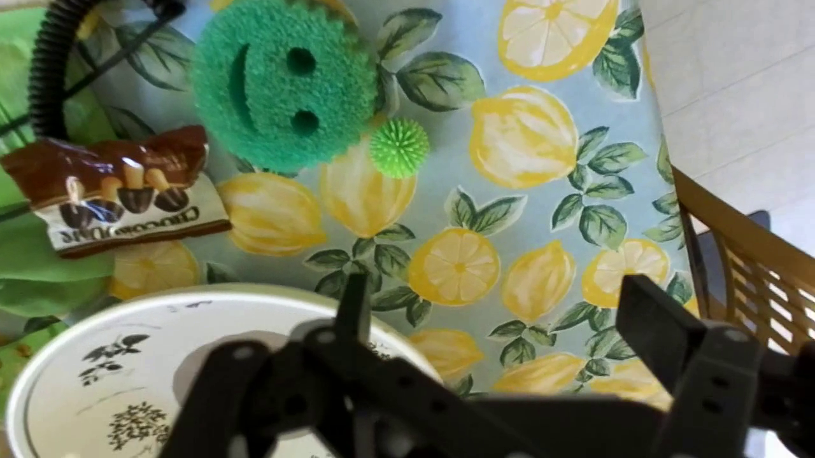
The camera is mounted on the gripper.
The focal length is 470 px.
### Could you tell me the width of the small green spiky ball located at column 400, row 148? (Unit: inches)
1.5 inches.

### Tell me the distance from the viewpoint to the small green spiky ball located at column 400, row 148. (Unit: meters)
0.284 meters.

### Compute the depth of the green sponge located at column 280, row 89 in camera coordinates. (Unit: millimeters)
251 millimeters.

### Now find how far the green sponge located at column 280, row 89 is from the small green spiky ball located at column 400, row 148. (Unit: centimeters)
7.6 centimeters.

